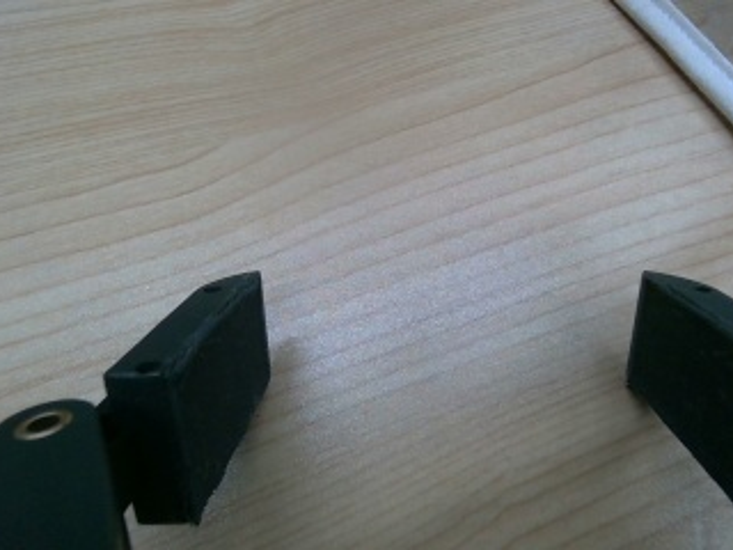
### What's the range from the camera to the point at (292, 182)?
That's 6.2in.

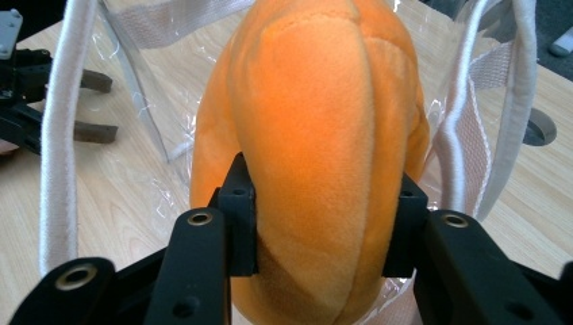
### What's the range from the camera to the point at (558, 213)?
That's 10.3in.

